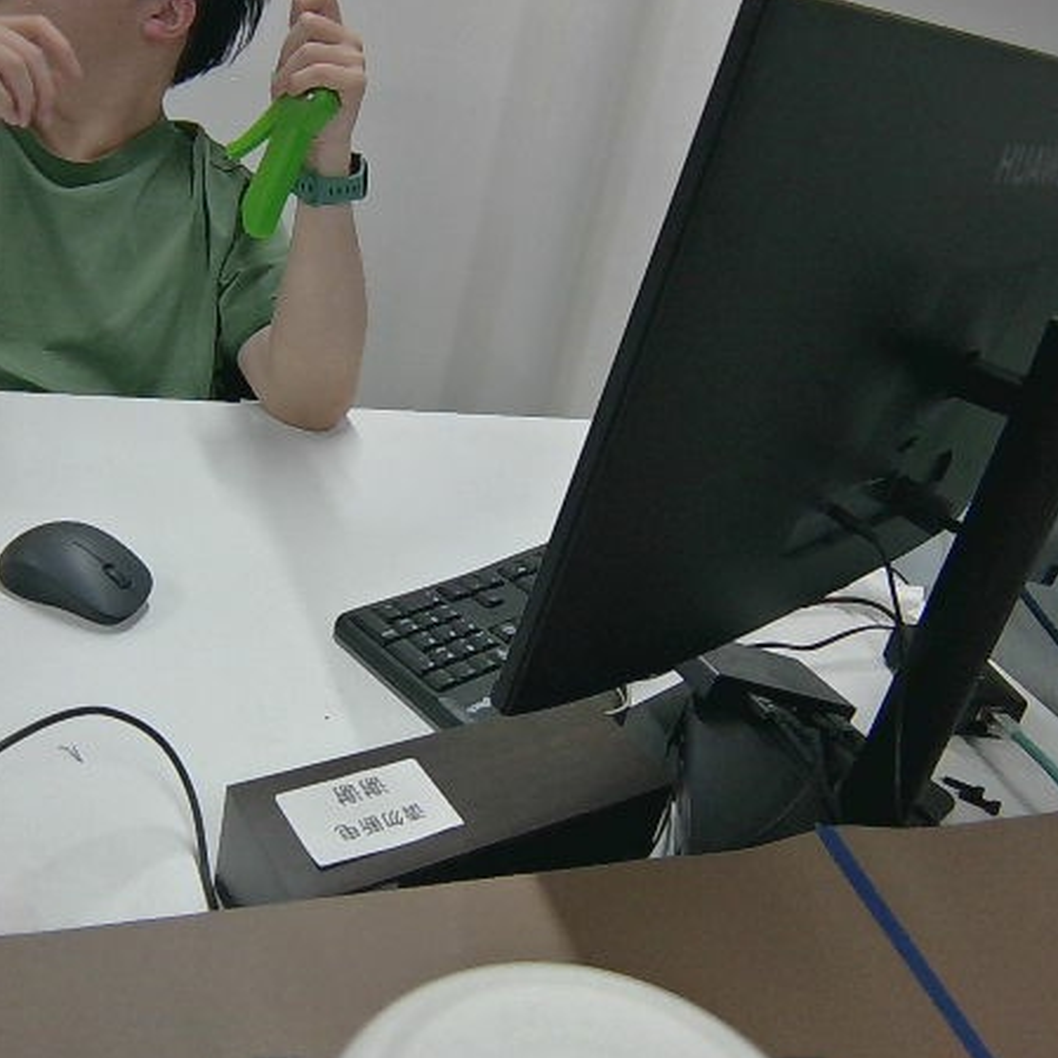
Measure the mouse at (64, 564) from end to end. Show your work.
Actual span ≈ 10.0 cm
Opposite edges: (7, 545), (150, 593)
Apparent span = √((150 - 7)² + (593 - 545)²) = 151 px
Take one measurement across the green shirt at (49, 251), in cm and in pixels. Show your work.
Actual span ≈ 21.8 cm
Opposite edges: (43, 389), (54, 153)
Apparent span = √((54 - 43)² + (389 - 153)²) = 236 px
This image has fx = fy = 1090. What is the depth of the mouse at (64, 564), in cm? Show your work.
Depth = focal length × actual span / apparent span = 1090 × 10.0 / 151 = 72.2 cm
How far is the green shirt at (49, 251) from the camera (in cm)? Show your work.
Depth = focal length × actual span / apparent span = 1090 × 21.8 / 236 = 100.7 cm
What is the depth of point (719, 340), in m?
0.43
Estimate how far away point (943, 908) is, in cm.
48.9
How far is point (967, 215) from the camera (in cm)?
51.0
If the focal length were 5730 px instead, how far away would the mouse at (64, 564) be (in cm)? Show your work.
Depth = focal length × actual span / apparent span = 5730 × 10.0 / 151 = 379.5 cm
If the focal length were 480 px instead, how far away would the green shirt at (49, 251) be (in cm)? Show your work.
Depth = focal length × actual span / apparent span = 480 × 21.8 / 236 = 44.3 cm
